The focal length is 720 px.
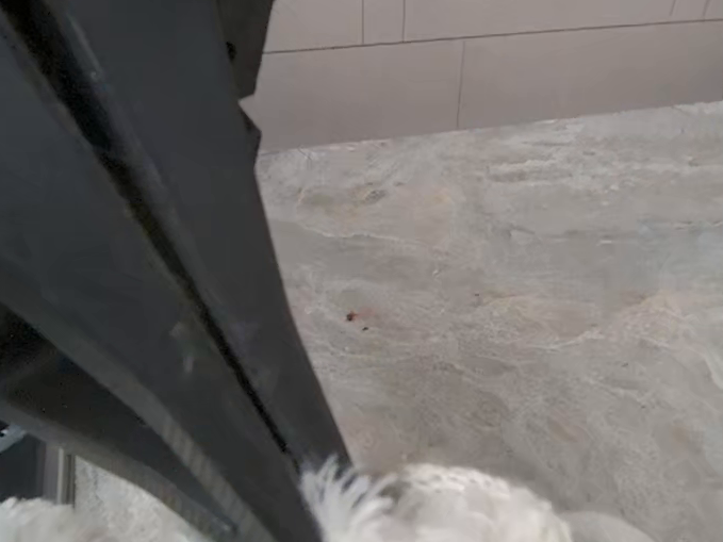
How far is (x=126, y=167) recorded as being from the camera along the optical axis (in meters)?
0.090

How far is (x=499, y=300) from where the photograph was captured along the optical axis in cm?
51.1

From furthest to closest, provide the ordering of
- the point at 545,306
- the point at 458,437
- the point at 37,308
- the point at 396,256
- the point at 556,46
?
the point at 556,46 → the point at 396,256 → the point at 545,306 → the point at 458,437 → the point at 37,308

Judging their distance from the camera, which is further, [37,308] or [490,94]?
[490,94]

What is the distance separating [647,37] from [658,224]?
249mm

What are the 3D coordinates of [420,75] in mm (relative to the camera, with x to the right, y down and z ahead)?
(58, -168, 714)

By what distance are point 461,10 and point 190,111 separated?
634 millimetres

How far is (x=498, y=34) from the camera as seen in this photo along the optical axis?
27.84 inches

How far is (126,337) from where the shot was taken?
8.2cm

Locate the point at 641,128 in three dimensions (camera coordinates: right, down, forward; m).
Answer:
(0.263, -0.119, 0.676)

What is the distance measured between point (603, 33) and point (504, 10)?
110 mm

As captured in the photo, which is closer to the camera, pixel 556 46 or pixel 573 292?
pixel 573 292

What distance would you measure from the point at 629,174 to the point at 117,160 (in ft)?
1.952

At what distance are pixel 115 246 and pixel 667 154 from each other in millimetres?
642

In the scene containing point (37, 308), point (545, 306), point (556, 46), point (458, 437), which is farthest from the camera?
point (556, 46)

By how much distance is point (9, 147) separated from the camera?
0.265ft

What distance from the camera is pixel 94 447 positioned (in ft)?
0.348

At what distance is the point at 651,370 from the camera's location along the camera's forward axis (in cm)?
46.4

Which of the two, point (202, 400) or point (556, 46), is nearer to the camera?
point (202, 400)

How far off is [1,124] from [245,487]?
4.5cm

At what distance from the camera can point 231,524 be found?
0.297 ft

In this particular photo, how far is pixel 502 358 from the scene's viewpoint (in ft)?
1.550

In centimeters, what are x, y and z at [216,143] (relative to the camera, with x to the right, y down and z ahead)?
(-1.8, -1.4, 9.4)
